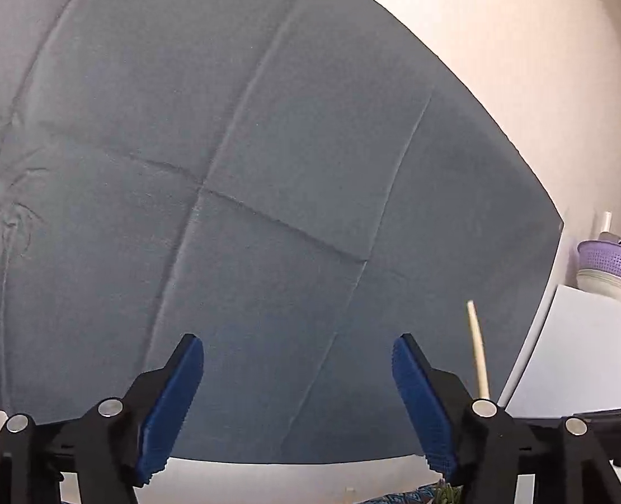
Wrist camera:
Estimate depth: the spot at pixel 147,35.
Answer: about 24.0 centimetres
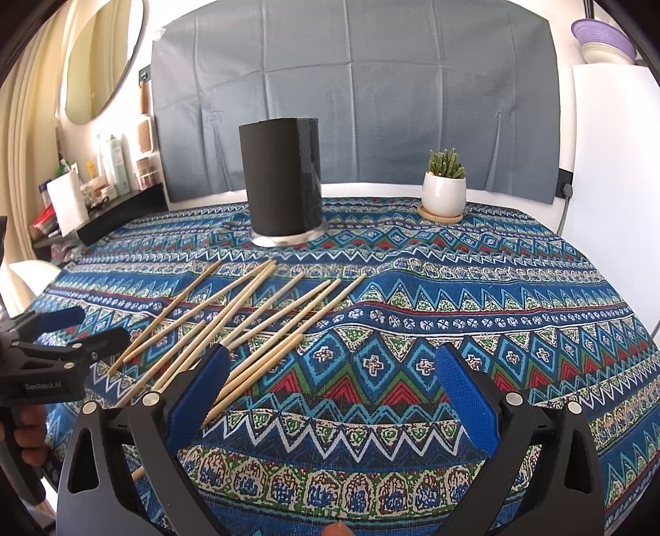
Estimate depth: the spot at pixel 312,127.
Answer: about 28.2 centimetres
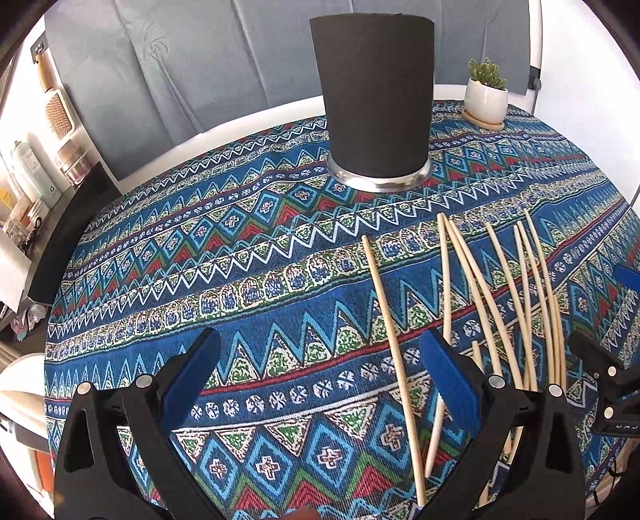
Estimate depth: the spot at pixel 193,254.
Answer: about 21.3 centimetres
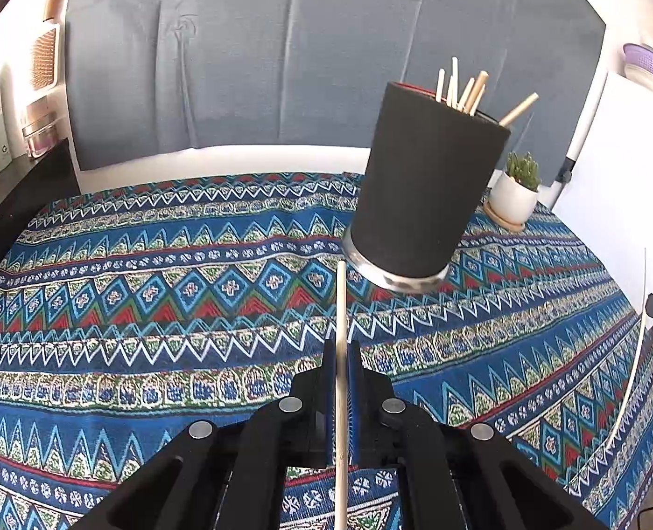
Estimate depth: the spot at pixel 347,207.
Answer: about 34.6 centimetres
